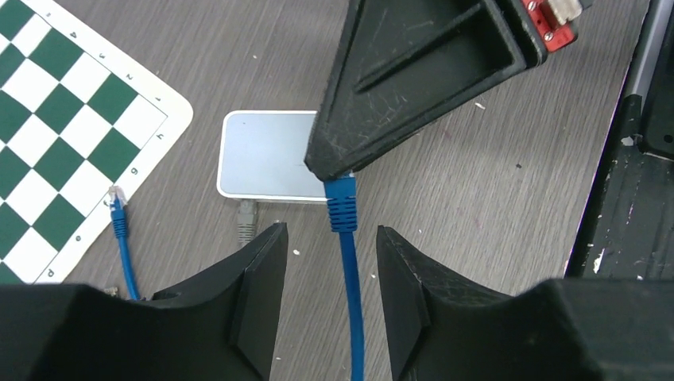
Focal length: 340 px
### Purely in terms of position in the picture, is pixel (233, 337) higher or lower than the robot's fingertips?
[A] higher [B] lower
B

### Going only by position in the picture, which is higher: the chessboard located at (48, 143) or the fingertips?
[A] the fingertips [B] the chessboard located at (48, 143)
B

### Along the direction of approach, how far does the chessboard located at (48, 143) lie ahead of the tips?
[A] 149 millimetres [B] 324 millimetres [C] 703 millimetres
A

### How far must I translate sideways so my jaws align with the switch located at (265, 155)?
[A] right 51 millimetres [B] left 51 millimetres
B

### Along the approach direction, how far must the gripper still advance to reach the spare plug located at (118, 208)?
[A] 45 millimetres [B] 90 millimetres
B

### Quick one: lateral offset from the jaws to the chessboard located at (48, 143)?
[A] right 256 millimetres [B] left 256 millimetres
B

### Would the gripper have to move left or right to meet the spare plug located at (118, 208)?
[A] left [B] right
A

